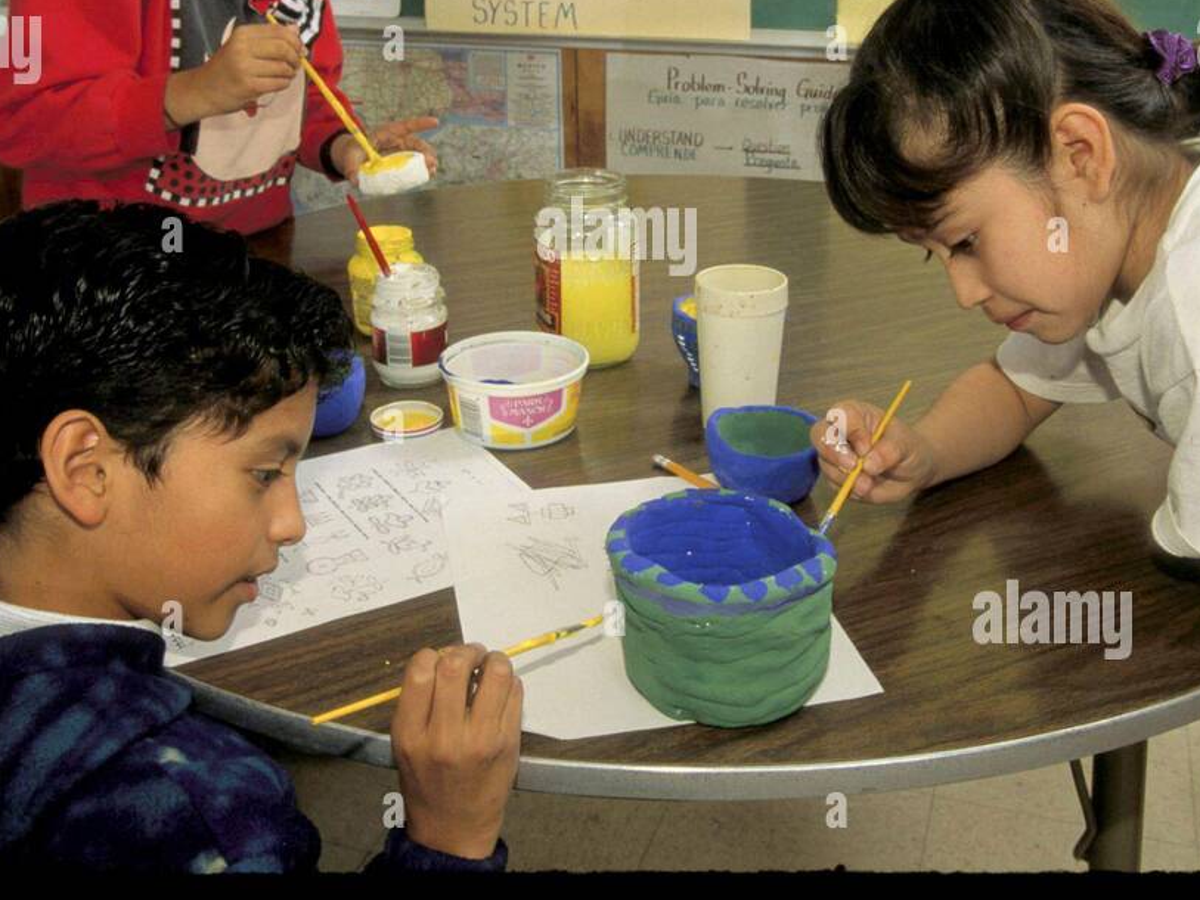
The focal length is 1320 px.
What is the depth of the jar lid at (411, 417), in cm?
127.5
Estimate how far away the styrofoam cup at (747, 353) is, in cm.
123.1
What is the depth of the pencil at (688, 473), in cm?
114.6
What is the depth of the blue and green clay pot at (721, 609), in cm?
83.7
